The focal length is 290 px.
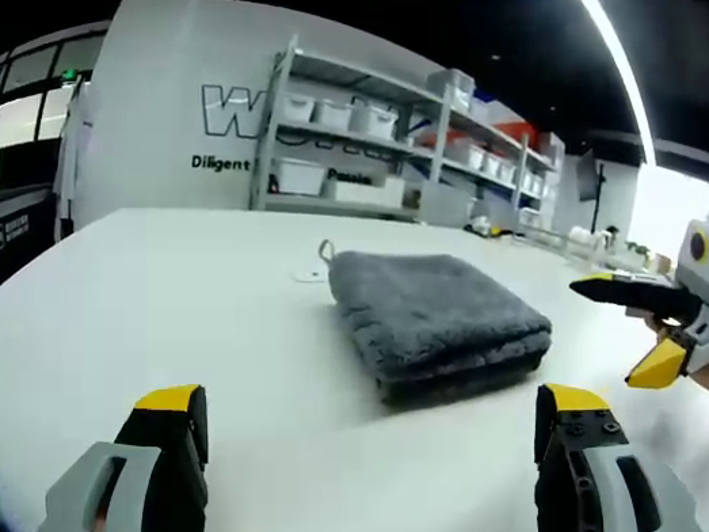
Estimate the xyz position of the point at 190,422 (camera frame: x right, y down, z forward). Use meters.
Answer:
(-0.057, 0.053, 0.076)

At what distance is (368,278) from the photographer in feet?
0.804

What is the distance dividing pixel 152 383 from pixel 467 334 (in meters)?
0.217

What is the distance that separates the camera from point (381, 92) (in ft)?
7.994

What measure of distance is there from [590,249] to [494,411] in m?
1.033

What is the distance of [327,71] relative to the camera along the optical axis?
1998 millimetres

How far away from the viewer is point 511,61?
2.327m

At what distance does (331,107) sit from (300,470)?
2.318 m

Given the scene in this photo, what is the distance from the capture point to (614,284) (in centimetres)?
18.6

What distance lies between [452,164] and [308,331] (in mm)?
2758

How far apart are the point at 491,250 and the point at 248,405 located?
2.991 feet

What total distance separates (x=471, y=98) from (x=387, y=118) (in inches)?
45.25

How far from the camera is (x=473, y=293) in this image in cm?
24.7

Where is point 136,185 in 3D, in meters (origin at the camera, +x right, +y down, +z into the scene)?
(-1.821, -0.658, 1.812)

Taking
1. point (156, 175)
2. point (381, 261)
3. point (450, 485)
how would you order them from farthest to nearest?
point (156, 175), point (381, 261), point (450, 485)

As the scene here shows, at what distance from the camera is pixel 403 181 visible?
2613mm

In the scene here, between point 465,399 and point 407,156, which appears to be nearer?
point 465,399

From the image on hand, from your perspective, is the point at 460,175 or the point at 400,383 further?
the point at 460,175

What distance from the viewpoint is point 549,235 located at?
1.075 m

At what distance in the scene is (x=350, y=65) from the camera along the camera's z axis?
1.861 metres

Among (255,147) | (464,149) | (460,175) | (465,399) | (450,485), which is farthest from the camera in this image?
(460,175)

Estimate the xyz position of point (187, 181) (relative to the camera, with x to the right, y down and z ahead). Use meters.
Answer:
(-1.425, -0.711, 2.079)

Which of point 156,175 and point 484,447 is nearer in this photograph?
point 484,447
